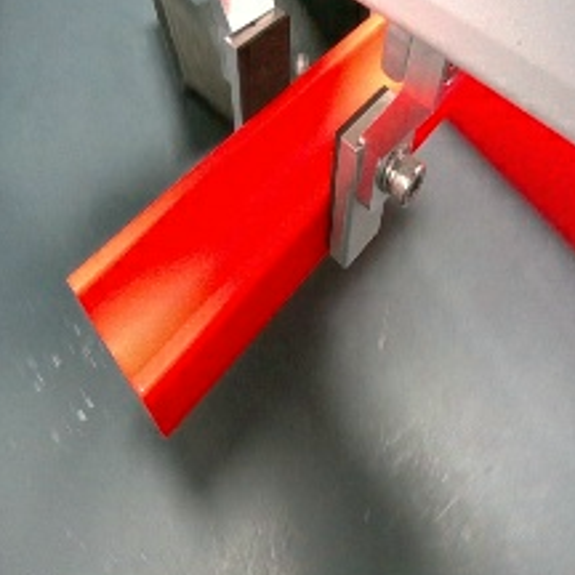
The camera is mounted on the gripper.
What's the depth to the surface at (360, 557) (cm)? 13.9
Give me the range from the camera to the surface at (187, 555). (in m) 0.142
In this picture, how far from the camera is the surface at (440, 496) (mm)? 147
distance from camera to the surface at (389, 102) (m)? 0.117
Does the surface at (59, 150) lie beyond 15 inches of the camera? No
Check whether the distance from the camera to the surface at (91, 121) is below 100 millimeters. No
